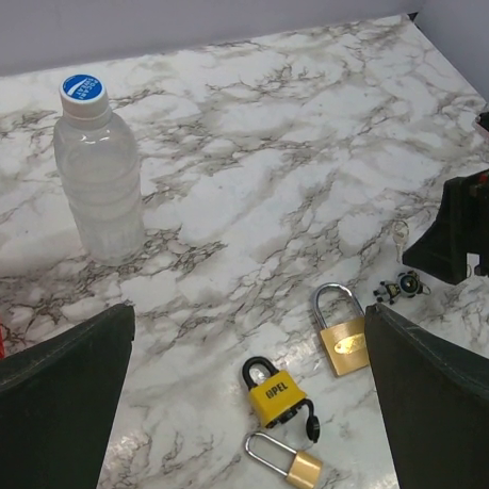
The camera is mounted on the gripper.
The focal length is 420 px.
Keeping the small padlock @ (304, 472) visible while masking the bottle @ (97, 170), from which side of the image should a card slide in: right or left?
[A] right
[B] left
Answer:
[B]
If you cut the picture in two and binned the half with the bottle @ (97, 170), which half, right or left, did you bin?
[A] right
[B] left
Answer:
[B]
